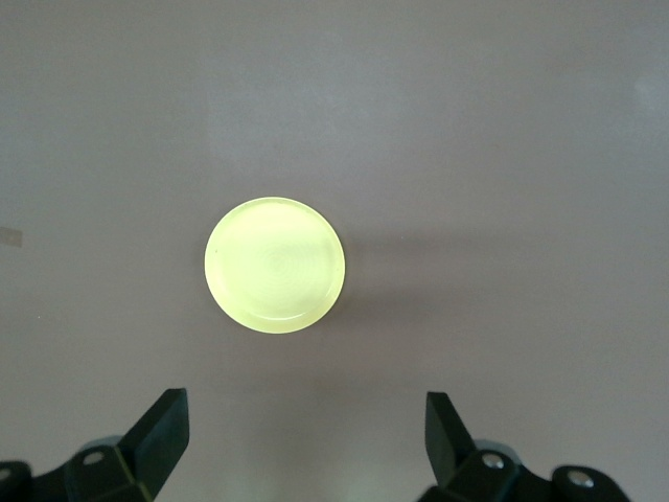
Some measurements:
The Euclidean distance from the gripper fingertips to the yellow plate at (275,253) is 392 millimetres.
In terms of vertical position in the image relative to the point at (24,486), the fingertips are further up.
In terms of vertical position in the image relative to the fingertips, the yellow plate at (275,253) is further up.
